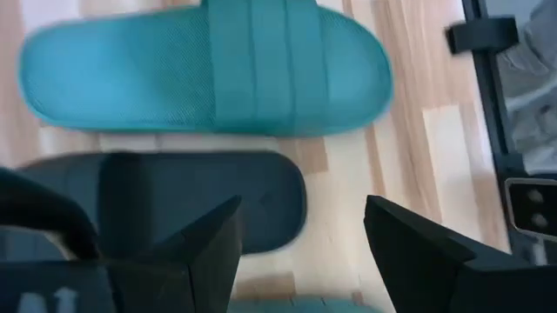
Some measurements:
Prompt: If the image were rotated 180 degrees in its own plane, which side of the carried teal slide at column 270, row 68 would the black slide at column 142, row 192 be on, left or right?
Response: right

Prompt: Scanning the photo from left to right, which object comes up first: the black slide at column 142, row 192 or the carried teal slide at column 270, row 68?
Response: the black slide

